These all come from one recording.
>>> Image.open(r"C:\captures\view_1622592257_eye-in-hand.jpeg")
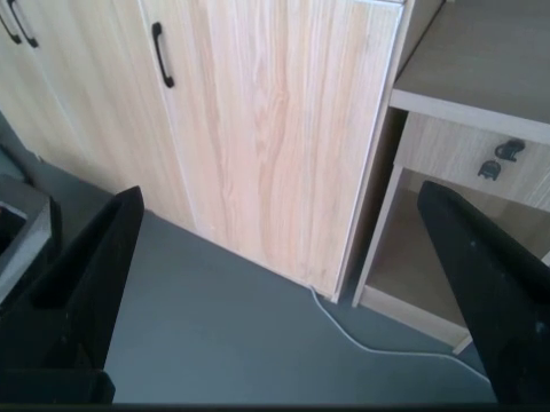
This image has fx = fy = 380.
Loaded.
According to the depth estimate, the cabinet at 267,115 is 25 in from the camera.
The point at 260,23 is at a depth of 21 in.
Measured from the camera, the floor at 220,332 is 37 in away.
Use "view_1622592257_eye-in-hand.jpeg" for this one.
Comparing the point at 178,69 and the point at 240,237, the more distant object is the point at 240,237.
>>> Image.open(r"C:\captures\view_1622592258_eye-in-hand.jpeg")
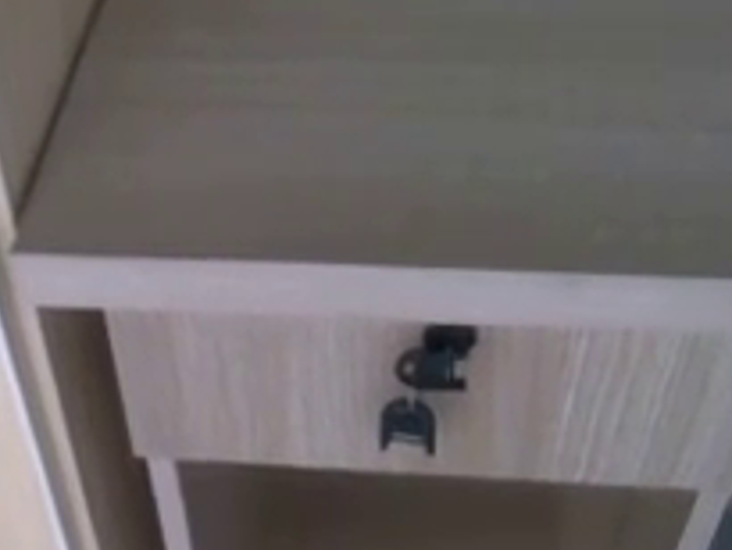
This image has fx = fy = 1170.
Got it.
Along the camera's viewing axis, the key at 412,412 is 19 in out.
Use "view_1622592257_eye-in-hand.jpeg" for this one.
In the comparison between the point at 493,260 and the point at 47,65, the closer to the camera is the point at 493,260.
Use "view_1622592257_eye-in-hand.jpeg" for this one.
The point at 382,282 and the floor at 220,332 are 17 in apart.
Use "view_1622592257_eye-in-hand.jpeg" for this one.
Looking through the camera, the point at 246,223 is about 35 in away.
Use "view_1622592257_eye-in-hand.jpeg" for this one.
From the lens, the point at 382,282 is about 37 in away.
